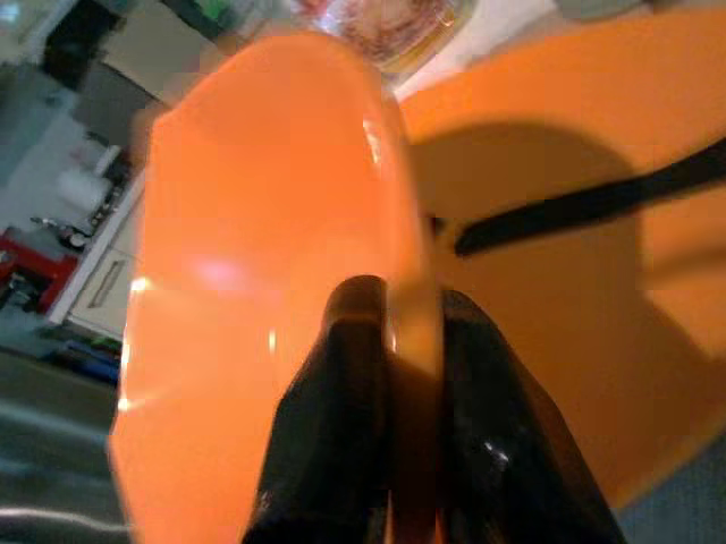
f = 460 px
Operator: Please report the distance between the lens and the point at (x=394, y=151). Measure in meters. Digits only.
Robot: 0.079
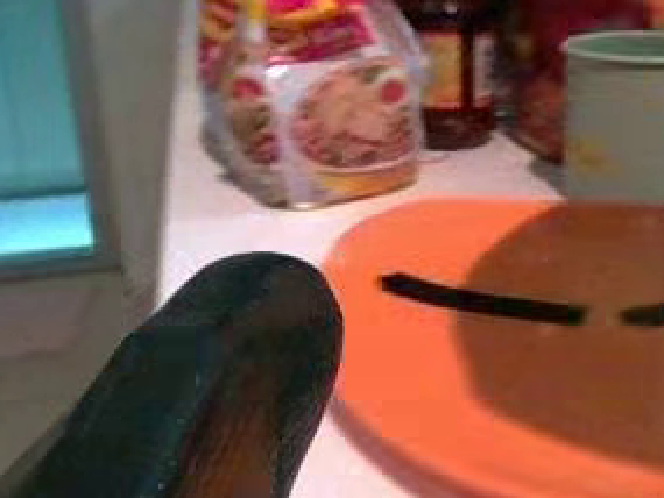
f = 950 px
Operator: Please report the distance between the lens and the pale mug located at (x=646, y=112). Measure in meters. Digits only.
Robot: 0.422
